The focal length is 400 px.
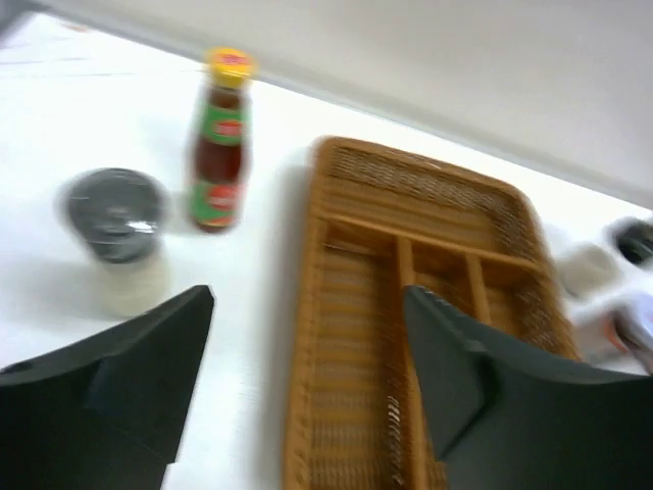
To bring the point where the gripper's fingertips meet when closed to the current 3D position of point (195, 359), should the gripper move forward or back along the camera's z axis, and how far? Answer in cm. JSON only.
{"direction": "back", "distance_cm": 1.9}

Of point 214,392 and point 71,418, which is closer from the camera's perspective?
point 71,418

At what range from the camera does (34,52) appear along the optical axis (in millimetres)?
484

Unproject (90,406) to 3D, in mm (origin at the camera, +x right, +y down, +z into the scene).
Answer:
(-42, 29, 72)

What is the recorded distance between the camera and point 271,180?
483 mm

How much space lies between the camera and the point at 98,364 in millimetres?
76

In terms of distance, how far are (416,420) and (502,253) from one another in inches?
10.84

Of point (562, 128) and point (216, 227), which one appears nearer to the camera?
point (216, 227)

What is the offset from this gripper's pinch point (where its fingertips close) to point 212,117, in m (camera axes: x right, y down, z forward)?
(-0.077, -0.119, 0.157)

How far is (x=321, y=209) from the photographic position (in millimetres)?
402

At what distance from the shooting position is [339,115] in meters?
0.58

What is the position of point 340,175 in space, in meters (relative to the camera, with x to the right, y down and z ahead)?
(0.026, -0.094, 0.495)

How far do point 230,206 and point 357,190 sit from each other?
0.18 m

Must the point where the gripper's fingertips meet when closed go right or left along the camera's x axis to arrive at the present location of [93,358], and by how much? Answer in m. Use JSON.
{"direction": "left", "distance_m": 0.041}

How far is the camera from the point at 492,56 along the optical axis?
1.757 feet

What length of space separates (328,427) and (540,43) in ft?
1.75

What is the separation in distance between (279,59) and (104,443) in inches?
23.71

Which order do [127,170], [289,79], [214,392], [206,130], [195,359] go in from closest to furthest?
[195,359]
[127,170]
[206,130]
[214,392]
[289,79]

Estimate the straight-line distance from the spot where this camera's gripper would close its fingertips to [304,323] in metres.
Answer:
0.19

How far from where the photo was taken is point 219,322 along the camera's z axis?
37.5cm

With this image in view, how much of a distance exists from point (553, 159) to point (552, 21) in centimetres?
24.4

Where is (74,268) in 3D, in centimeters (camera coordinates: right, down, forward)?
(-22.4, 1.7, 36.2)

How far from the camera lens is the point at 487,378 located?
7.5cm

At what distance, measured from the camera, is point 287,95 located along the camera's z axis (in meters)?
0.57

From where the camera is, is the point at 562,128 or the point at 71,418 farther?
the point at 562,128

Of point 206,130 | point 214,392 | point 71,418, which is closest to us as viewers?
point 71,418

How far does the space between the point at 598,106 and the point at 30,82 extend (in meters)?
0.76
